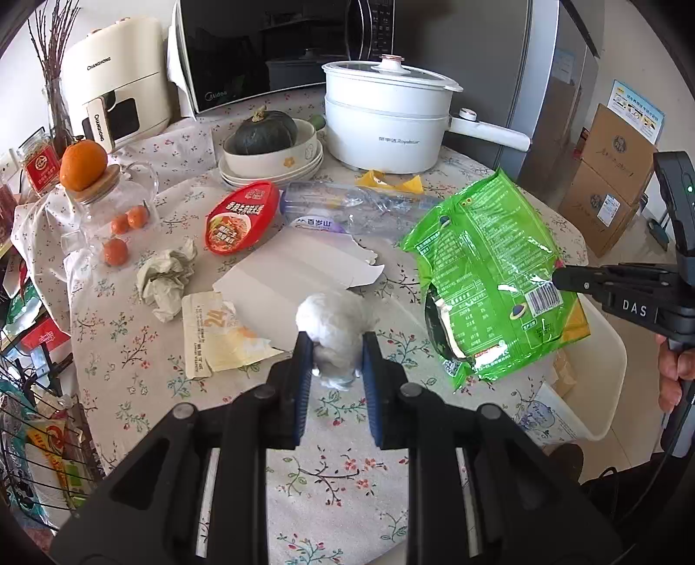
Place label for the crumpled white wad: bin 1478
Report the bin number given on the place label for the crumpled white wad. The bin number is 1478.
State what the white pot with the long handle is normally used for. It is normally used for cooking food.
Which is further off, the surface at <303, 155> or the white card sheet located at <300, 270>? the surface at <303, 155>
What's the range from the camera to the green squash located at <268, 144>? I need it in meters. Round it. approx. 0.34 m
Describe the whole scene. A black gripper holds a crumpled white wad over a table covered with a floral cloth. On the table are a white pot, a green snack bag, a red lid, an empty plastic bottle, scraps of paper and a dark green squash in a bowl. Kitchen appliances stand behind, and a second gripper held by a hand is at the right.
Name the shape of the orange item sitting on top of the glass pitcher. It is round, like a ball.
